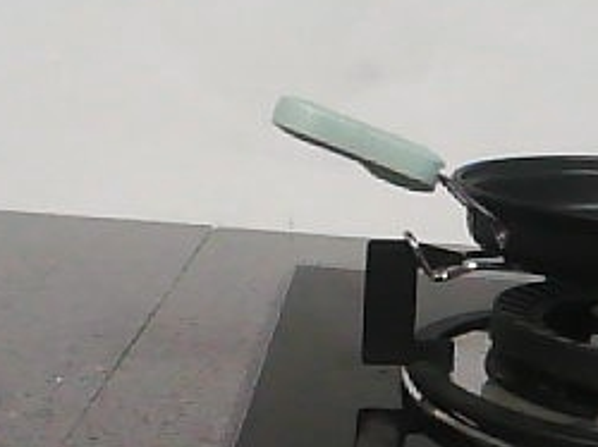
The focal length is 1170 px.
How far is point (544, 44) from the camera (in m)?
0.715
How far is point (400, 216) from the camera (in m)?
0.752
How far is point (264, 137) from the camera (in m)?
0.739
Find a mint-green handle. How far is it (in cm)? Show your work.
Pixel: (357, 142)
Edge pixels: (272, 111), (441, 178)
Apparent span = sqrt((441 - 272)^2 + (178 - 111)^2) = 182 px
Real span: about 6.0 cm
Depth = focal length * real span / apparent span = 1170 * 6.0 / 182 = 38.6 cm
